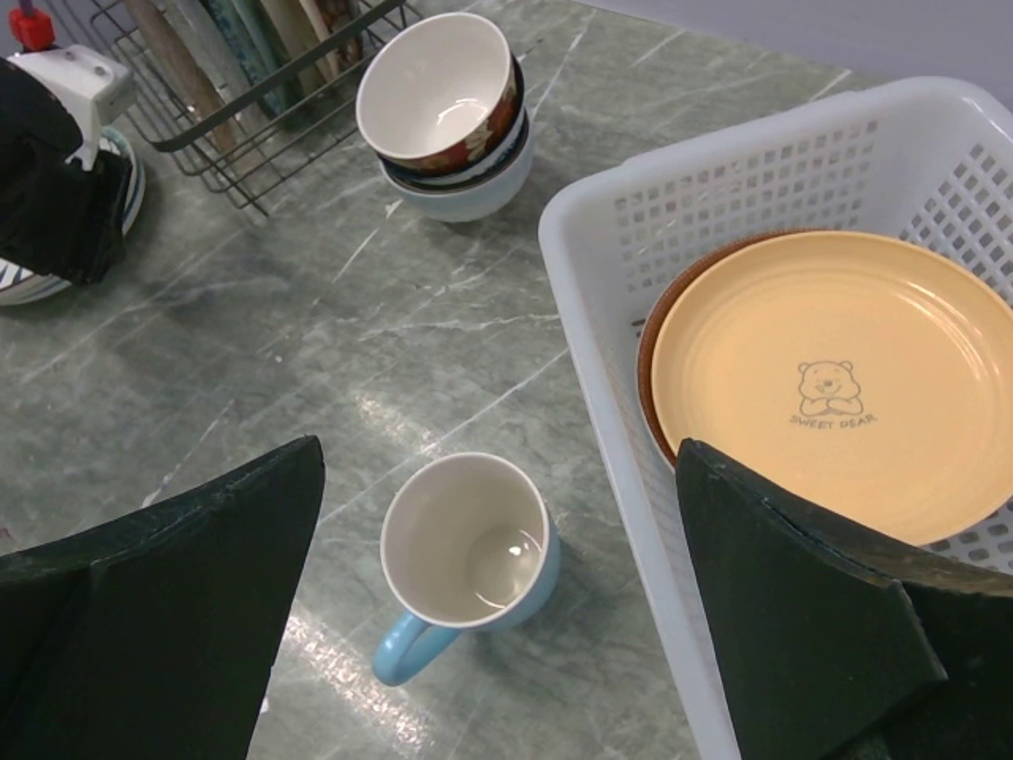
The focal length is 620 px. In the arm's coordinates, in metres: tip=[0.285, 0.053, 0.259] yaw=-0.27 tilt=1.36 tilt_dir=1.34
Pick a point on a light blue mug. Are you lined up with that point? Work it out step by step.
Light blue mug: pixel (469, 539)
Spot straight below the gripper: (593, 600)
Gap right in the picture ≈ -0.069 m
Gap up in the picture ≈ 0.033 m
Picture right, in the arm's axes = (cos(yaw), sin(yaw)) = (cos(-0.27), sin(-0.27)) = (0.964, -0.267)
Picture up, in the arm's axes = (-sin(yaw), cos(yaw)) = (0.267, 0.964)
Move = gap right · picture right + gap up · picture up = -0.069 · (0.964, -0.267) + 0.033 · (0.267, 0.964) = (-0.058, 0.050) m
Target = tip + move = (0.285, 0.053) + (-0.058, 0.050) = (0.227, 0.103) m
Distance to move = √((-0.058)² + 0.050²) = 0.077 m
Lined up (within 0.02 m)? 0.077 ≥ 0.02, so no
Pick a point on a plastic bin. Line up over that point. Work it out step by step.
Plastic bin: pixel (906, 159)
Spot straight below the gripper: (593, 600)
Gap right in the picture ≈ 0.209 m
Gap up in the picture ≈ 0.242 m
Picture right, in the arm's axes = (cos(yaw), sin(yaw)) = (cos(-0.27), sin(-0.27)) = (0.964, -0.267)
Picture up, in the arm's axes = (-sin(yaw), cos(yaw)) = (0.267, 0.964)
Move = gap right · picture right + gap up · picture up = 0.209 · (0.964, -0.267) + 0.242 · (0.267, 0.964) = (0.266, 0.177) m
Target = tip + move = (0.285, 0.053) + (0.266, 0.177) = (0.551, 0.230) m
Distance to move = √(0.266² + 0.177²) = 0.320 m
Lined up already (within 0.02 m)? 0.320 ≥ 0.02, so no
